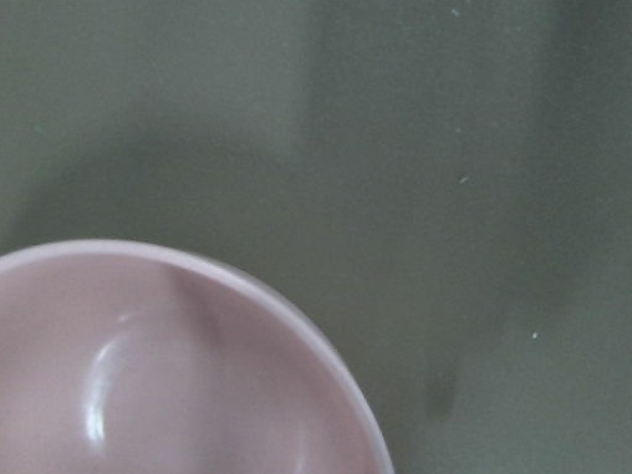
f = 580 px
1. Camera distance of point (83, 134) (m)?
Depth: 0.19 m.
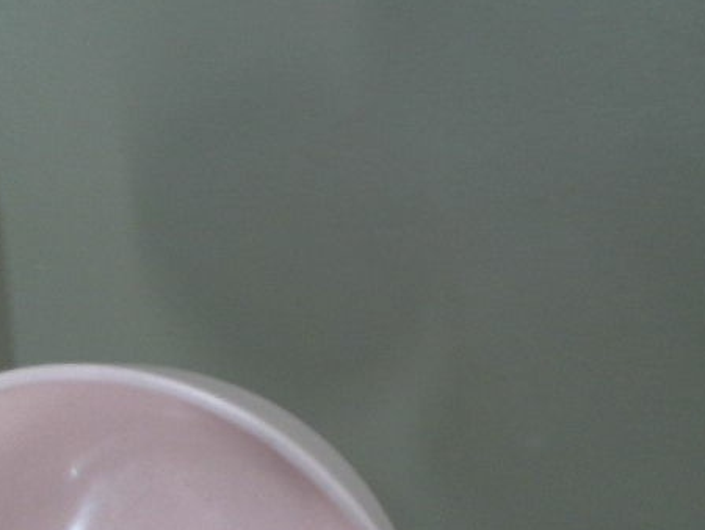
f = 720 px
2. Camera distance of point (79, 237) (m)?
Depth: 0.37 m.
